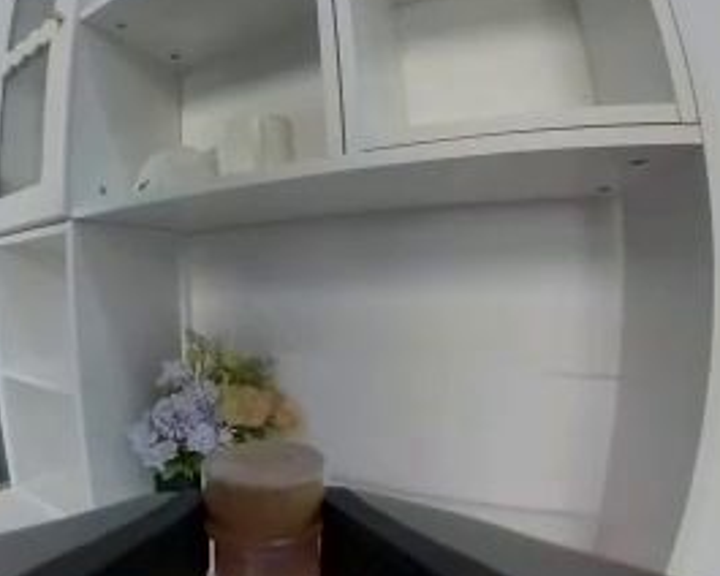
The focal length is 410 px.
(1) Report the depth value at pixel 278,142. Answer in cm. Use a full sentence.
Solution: Pixel 278,142 lies at roughly 47.5 cm from the camera.
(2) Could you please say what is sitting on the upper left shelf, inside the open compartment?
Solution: White, crockery-like objects
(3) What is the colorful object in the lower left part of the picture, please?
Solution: A bunch of flowers
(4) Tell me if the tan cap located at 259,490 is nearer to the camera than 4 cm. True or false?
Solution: False.
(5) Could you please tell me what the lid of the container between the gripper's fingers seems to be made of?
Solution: Wood or cork
